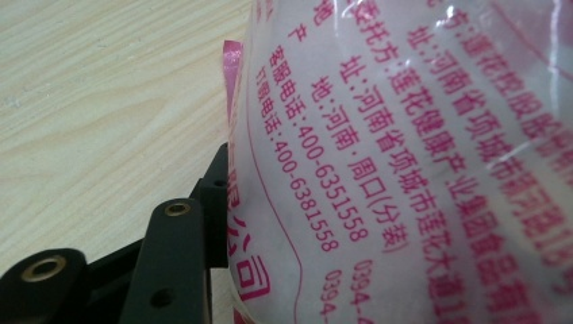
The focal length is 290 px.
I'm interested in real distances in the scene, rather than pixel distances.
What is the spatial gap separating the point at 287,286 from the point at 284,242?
11mm

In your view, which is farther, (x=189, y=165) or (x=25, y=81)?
(x=25, y=81)

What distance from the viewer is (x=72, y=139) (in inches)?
5.14

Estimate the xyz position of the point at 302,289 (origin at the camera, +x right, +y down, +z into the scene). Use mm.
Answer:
(4, 30, 70)

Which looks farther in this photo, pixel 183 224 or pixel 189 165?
pixel 189 165

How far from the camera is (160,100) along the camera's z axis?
141 millimetres

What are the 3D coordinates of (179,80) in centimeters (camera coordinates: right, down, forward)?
(-5.4, -4.2, 14.8)

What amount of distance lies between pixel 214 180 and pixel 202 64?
3.46 inches

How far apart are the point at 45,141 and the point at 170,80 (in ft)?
0.202

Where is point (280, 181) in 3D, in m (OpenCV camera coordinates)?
(-0.001, 0.005, 0.071)

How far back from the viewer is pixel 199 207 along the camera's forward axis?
3.21 inches

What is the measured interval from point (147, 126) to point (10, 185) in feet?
0.191

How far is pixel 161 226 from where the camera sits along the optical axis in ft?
0.236

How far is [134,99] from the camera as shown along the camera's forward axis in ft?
0.465

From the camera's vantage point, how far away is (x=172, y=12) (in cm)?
17.5

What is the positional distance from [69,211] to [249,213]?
0.272 ft

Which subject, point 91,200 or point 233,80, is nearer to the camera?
point 91,200

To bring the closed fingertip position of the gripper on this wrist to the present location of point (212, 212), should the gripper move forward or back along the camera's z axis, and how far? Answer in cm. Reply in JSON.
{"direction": "back", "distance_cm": 2.3}

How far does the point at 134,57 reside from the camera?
156 mm

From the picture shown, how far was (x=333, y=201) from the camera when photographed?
6.3cm

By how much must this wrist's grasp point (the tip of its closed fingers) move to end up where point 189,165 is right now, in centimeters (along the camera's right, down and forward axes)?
(-4.6, 0.6, 1.6)

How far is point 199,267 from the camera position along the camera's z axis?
0.201ft

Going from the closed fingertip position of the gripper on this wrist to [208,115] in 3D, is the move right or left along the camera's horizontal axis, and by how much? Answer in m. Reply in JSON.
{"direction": "left", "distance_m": 0.041}

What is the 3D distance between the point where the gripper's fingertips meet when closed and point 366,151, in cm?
5.1

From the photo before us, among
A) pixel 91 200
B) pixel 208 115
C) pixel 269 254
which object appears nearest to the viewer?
pixel 269 254

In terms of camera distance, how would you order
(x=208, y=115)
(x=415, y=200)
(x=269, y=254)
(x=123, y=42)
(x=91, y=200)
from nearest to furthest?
(x=415, y=200) → (x=269, y=254) → (x=91, y=200) → (x=208, y=115) → (x=123, y=42)

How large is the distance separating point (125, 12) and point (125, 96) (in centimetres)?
6.9
